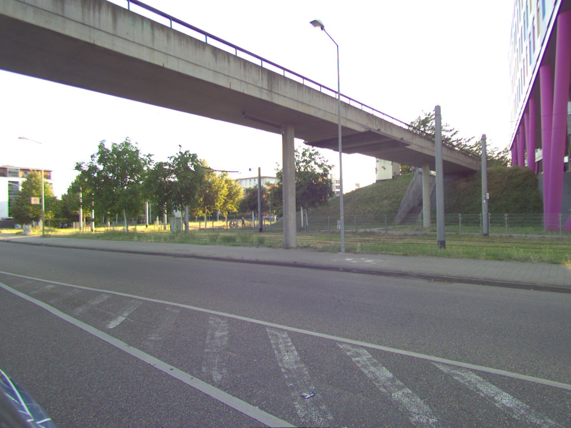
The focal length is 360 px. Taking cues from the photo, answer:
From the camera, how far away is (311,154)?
109 feet

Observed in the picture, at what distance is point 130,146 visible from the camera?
29589 millimetres

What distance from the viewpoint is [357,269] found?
1034 cm

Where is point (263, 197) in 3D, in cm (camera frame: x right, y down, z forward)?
(-252, -186, 4206)

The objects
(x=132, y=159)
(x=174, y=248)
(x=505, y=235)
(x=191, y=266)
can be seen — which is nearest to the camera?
(x=191, y=266)

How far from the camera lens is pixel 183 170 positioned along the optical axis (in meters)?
25.1

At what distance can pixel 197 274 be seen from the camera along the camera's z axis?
33.2 feet

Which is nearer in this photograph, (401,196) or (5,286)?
(5,286)

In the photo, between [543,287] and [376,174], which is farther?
[376,174]

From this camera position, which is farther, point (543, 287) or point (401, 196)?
point (401, 196)

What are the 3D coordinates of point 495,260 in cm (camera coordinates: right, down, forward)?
(659, 141, 1093)

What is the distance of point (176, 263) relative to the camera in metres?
13.0

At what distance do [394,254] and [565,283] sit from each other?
19.4 ft

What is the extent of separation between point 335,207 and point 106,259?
1285 inches

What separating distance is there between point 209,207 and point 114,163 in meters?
28.7

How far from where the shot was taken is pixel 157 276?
9.93 metres

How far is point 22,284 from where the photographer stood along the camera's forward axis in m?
8.48

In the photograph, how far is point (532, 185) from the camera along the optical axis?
32.0m

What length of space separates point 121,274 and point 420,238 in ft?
61.7

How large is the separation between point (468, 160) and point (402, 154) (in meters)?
12.9

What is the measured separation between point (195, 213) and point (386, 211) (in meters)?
29.5

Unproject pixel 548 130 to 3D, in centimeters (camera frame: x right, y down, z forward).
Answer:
(1887, -581, 2487)

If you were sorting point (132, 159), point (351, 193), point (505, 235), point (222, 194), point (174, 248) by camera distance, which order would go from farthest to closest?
point (222, 194), point (351, 193), point (132, 159), point (505, 235), point (174, 248)
